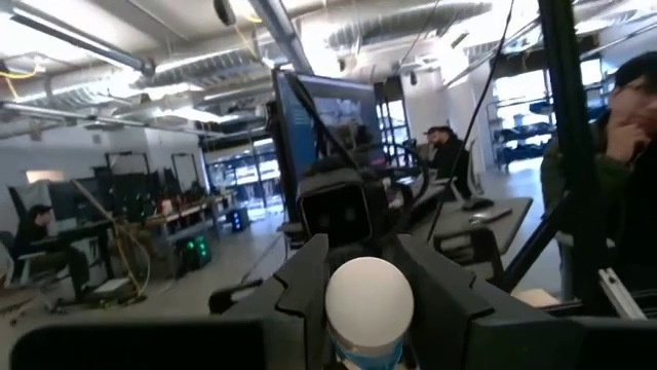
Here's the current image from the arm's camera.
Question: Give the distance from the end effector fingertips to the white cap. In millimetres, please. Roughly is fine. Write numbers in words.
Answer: twenty-nine millimetres

